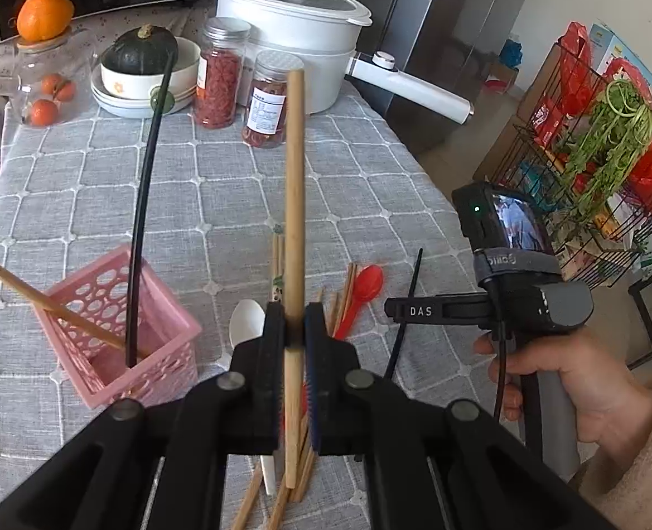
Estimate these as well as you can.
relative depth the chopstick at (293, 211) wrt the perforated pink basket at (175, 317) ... -48 mm
